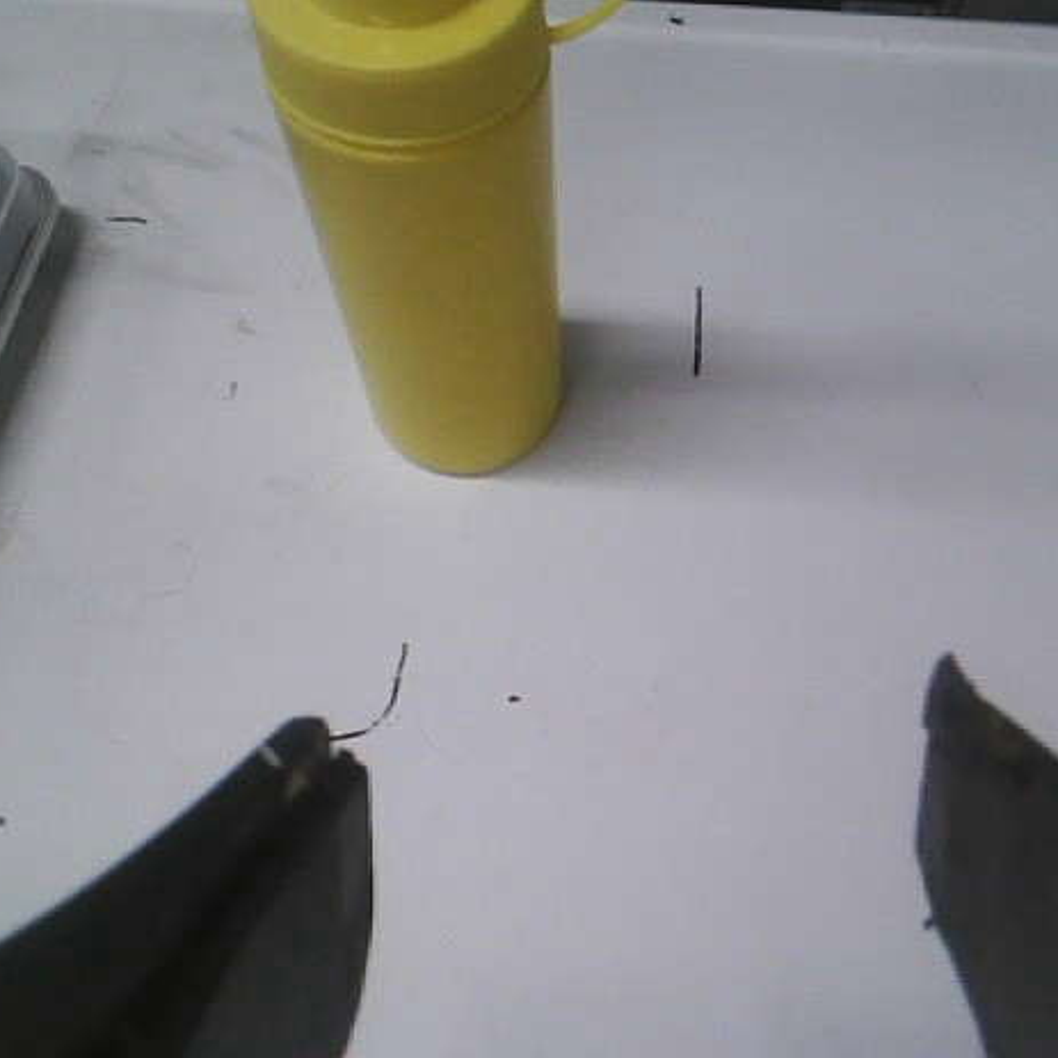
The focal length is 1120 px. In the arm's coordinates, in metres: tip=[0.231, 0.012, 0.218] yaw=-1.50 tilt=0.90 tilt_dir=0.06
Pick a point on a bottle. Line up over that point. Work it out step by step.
Bottle: pixel (405, 65)
Where the gripper would land: (644, 1017)
Gap right in the picture ≈ -0.042 m
Gap up in the picture ≈ 0.152 m
Picture right, in the arm's axes = (cos(yaw), sin(yaw)) = (cos(-1.50), sin(-1.50)) = (0.071, -0.997)
Picture up, in the arm's axes = (-sin(yaw), cos(yaw)) = (0.997, 0.071)
Move = gap right × picture right + gap up × picture up = -0.042 × (0.071, -0.997) + 0.152 × (0.997, 0.071) = (0.149, 0.053) m
New position = tip + move = (0.231, 0.012) + (0.149, 0.053) = (0.380, 0.065) m
Distance to move = √(0.149² + 0.053²) = 0.158 m
Lined up before moving (within 0.02 m)? 0.158 ≥ 0.02, so no
